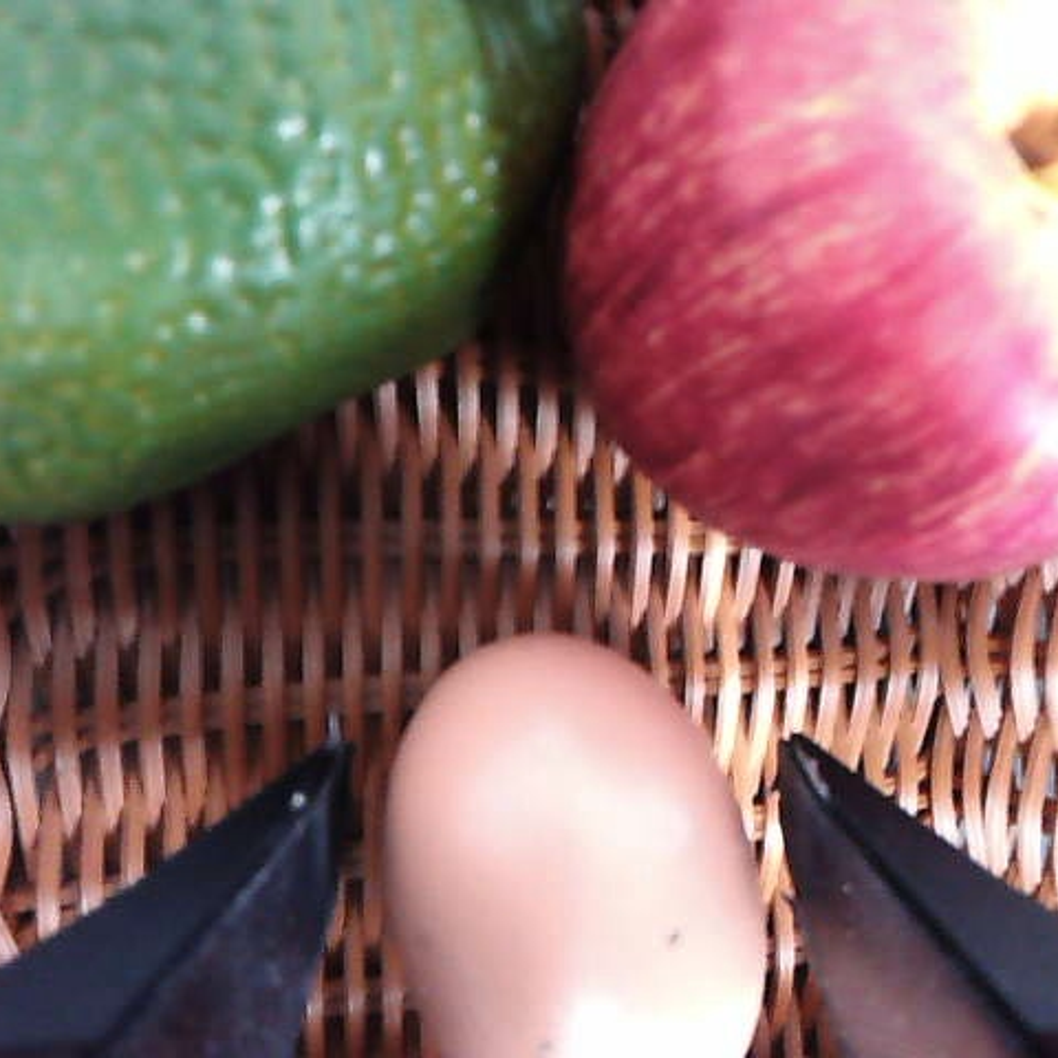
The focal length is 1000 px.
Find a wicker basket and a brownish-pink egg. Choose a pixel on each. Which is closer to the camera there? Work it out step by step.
Wicker basket: at (501, 508), depth: about 13.7 cm
Brownish-pink egg: at (571, 860), depth: about 10.2 cm
Depths: 10.2 < 13.7
Closer: brownish-pink egg
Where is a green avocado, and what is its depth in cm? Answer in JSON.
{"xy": [148, 219], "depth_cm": 7.5}
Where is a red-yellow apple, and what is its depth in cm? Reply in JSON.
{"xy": [876, 285], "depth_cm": 7.0}
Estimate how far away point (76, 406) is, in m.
0.08
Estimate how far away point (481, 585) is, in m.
0.14
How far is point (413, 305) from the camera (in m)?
0.09
